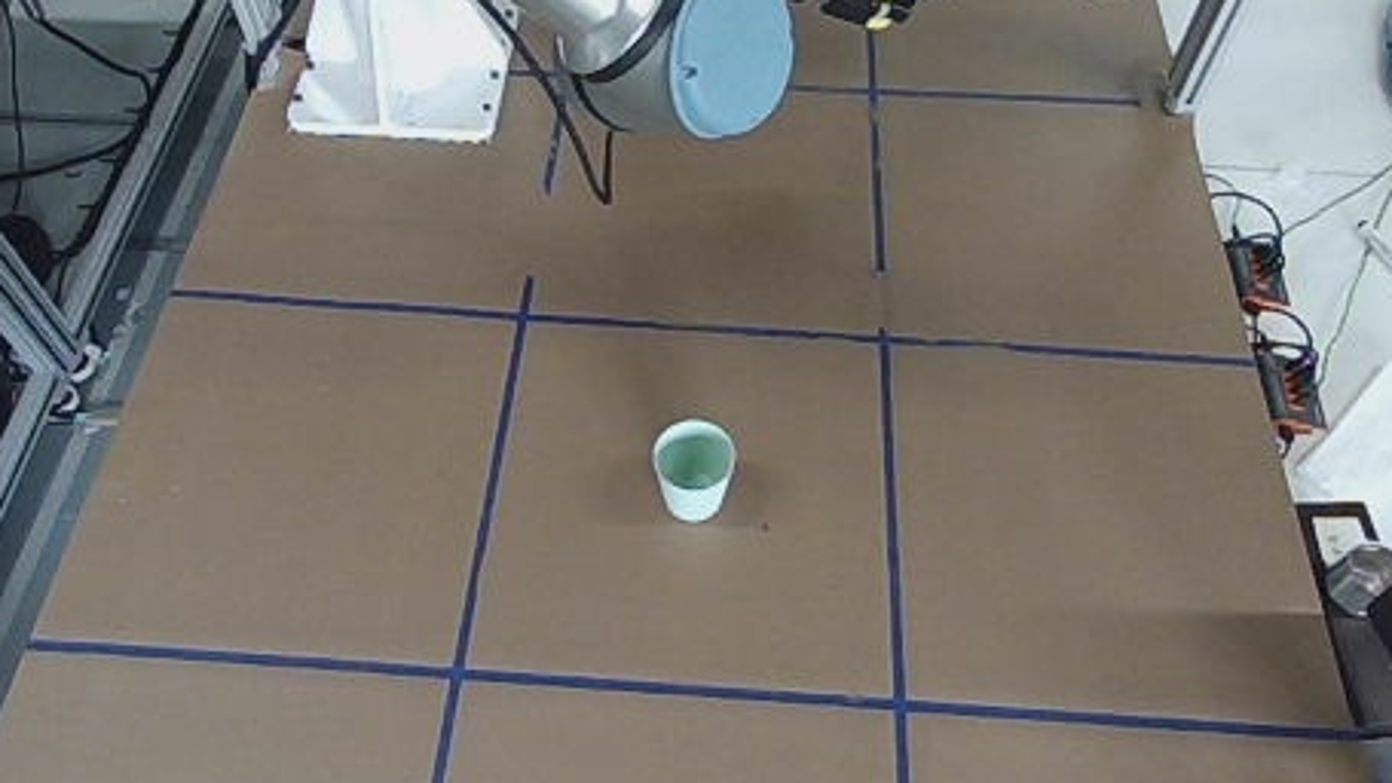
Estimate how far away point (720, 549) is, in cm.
109.3
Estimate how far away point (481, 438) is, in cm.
116.3
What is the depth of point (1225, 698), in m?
1.011
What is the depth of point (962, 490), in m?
1.129
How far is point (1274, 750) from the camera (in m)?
0.981
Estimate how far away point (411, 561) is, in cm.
108.7
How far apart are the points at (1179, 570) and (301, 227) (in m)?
1.021
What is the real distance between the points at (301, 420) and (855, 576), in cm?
58.8
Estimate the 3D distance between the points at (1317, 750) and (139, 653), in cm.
105.1
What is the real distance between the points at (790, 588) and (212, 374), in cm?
65.2
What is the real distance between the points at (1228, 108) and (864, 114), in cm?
56.7
